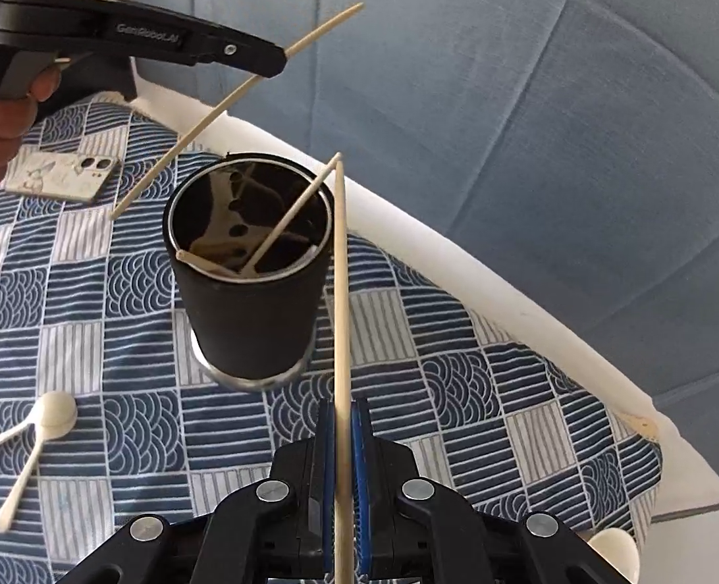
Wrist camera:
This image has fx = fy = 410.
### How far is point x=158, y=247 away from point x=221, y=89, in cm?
24.5

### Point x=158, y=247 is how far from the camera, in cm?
37.9

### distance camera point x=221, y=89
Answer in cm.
47.2

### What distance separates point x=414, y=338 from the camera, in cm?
39.1

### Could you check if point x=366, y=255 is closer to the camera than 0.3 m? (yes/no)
no

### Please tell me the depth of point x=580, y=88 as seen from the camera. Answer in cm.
24.9

